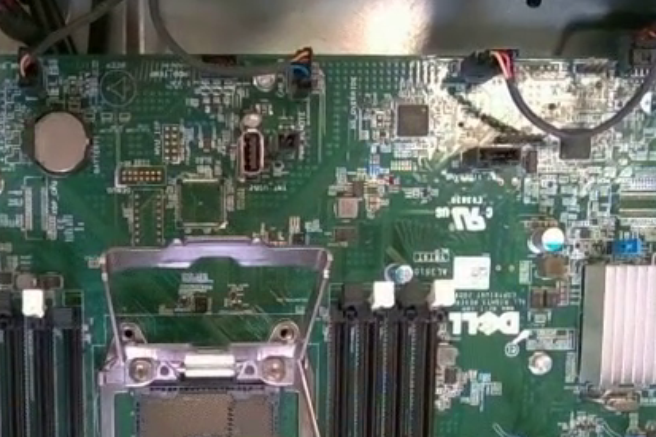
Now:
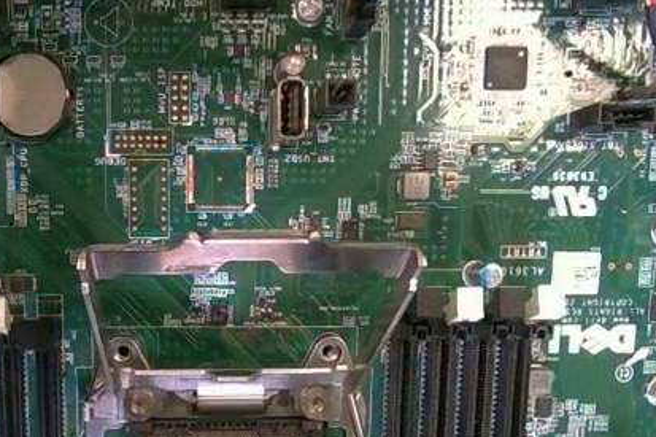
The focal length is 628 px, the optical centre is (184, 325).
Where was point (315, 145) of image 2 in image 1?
[271, 178]
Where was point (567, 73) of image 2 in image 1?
[460, 124]
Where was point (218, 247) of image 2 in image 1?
[197, 249]
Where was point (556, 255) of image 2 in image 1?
[456, 259]
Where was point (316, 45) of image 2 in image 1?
[272, 104]
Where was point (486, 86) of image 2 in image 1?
[399, 134]
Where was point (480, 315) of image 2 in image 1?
[392, 302]
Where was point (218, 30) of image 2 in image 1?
[199, 94]
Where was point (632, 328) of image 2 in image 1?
[516, 314]
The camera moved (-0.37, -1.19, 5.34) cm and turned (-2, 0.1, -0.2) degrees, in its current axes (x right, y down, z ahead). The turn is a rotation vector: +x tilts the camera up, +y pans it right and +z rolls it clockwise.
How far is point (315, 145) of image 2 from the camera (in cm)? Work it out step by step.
In image 1: (271, 178)
Lens distortion: small
With the camera's turn undone = (271, 178) rotated by (2, -0.1, 0.2) degrees = (271, 155)
Parallax in x = 271 − 315 = -44 px
Pixels from centre = 271 − 184 = 87 px
Depth = (focal length × move right − pixels from centre × move ahead) / parallax = (628 × (-0.37) − 87 × 5.34) / (-44) = (-232.36 − 464.58) / (-44) = -696.94 / (-44) = 15.8 cm
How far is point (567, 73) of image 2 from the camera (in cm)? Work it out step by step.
In image 1: (460, 124)
Lens distortion: small
With the camera's turn undone = (460, 124) rotated by (2, -0.1, 0.2) degrees = (463, 101)
Parallax in x = 463 − 567 = -104 px
Pixels from centre = 463 − 184 = 279 px
Depth = (focal length × move right − pixels from centre × move ahead) / parallax = (628 × (-0.37) − 279 × 5.34) / (-104) = (-232.36 − 1489.86) / (-104) = -1722.22 / (-104) = 16.6 cm
